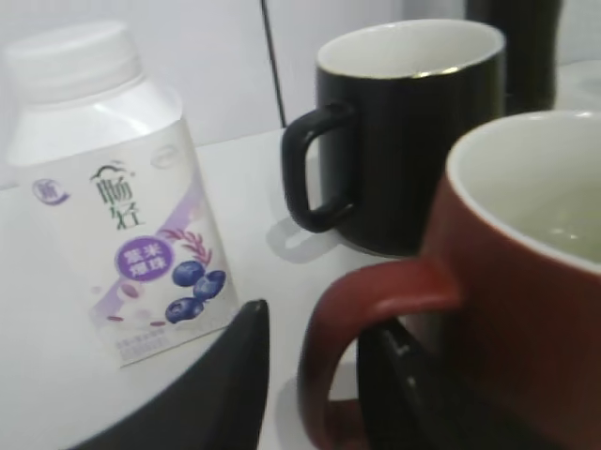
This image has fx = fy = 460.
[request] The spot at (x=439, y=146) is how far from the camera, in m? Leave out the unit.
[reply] 0.185
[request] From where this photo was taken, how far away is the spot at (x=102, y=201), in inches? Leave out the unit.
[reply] 5.8
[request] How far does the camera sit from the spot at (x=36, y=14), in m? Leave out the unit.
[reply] 0.286
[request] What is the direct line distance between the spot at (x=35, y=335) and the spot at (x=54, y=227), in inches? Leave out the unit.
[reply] 3.5
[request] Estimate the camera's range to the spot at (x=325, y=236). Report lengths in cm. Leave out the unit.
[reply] 23.7
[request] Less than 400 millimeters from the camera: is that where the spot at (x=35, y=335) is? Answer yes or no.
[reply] yes
